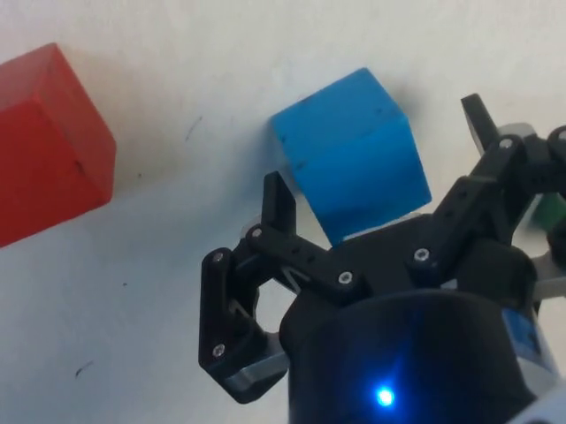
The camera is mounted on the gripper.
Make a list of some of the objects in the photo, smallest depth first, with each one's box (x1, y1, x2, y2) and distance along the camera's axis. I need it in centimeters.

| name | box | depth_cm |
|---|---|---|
| red cube | [0, 44, 116, 246] | 18.8 |
| blue cube | [272, 68, 431, 246] | 21.4 |

